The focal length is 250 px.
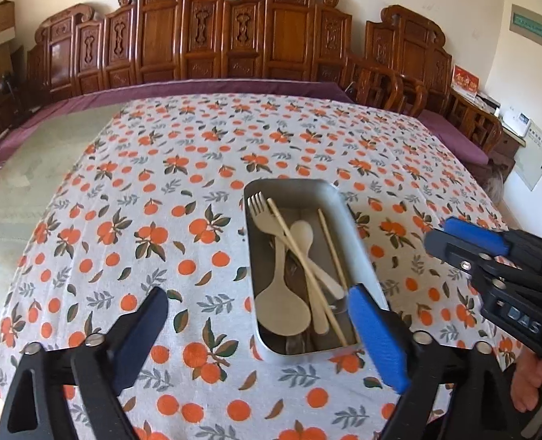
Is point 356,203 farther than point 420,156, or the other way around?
point 420,156

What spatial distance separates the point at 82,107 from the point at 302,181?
1.23m

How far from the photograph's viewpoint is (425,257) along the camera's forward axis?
1.030ft

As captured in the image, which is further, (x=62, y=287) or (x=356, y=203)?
(x=356, y=203)

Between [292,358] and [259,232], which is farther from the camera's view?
[259,232]

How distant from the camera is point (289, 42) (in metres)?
1.06

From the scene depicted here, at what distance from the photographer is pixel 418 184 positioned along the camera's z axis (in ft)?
1.45

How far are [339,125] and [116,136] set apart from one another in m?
0.53

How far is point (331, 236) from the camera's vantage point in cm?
32.1

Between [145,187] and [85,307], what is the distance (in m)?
0.21

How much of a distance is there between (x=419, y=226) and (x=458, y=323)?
0.17 meters

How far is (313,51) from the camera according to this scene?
1096mm

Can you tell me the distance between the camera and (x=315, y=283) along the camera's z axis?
246mm

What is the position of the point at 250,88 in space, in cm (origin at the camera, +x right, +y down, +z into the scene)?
(-8.7, -60.5, 101.8)

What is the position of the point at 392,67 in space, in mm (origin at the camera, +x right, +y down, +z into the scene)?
(745, -919, 1150)

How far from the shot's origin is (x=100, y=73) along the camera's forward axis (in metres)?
0.99

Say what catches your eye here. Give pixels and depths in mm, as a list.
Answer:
- tray [370,269]: 230 mm

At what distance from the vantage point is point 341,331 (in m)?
0.22
